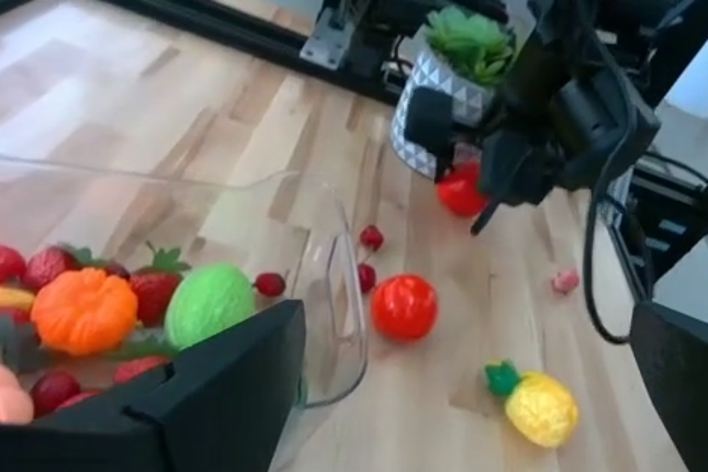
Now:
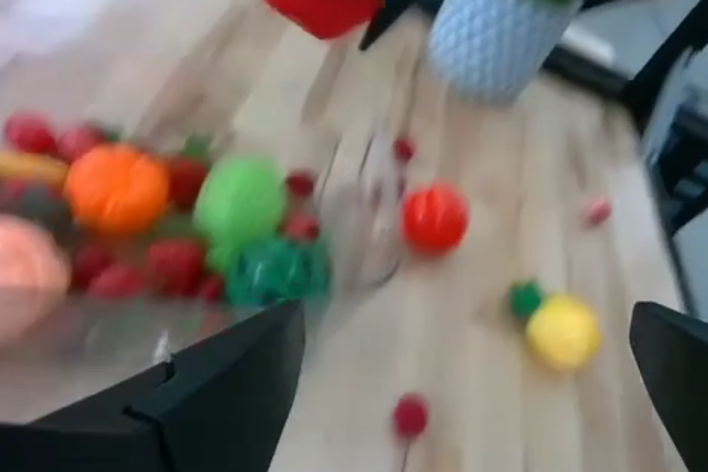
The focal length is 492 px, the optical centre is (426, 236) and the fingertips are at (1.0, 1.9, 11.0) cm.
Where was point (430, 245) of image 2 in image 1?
[402, 333]
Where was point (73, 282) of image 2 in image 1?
[37, 411]
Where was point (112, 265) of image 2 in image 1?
[79, 391]
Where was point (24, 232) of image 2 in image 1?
out of view
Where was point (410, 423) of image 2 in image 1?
out of view
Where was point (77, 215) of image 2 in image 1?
[43, 342]
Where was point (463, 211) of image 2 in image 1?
[434, 294]
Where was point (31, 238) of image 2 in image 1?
out of view
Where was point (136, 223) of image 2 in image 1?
[104, 345]
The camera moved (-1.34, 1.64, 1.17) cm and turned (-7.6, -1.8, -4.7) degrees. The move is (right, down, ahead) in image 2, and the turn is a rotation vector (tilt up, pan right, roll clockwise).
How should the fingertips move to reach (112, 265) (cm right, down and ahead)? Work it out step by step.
Match in image 1: (79, 391)
Lens distortion: small
With the camera's turn undone = (79, 391) rotated by (7.6, 1.8, 4.7) degrees = (103, 293)
Parallax in y = 293 − 265 = 28 px
Pixels from centre = 293 − 236 = 57 px
Depth = (focal length × move down − pixels from centre × move ahead) / parallax = (492 × 1.64 − 57 × 1.17) / 28 = (806.88 − 66.69) / 28 = 740.19 / 28 = 26.4 cm
Right of the camera ≈ -17.0 cm
Down from the camera ≈ 1.6 cm
Offset = (right, down, depth) − fingertips = (-17.0, 1.6, 26.4) − (1.0, 1.9, 11.0) = (-18.0, -0.3, 15.4) cm
Is that point where the fingertips would close? no
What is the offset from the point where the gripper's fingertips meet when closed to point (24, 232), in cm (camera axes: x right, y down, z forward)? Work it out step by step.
Match in image 1: out of view, so can't triangulate
Depth ≈ 23.7 cm
Right of the camera ≈ -19.6 cm
Down from the camera ≈ -0.2 cm
Offset = (right, down, depth) − fingertips = (-19.6, -0.2, 23.7) − (1.0, 1.9, 11.0) = (-20.6, -2.1, 12.7) cm
Is that point where the fingertips would close? no
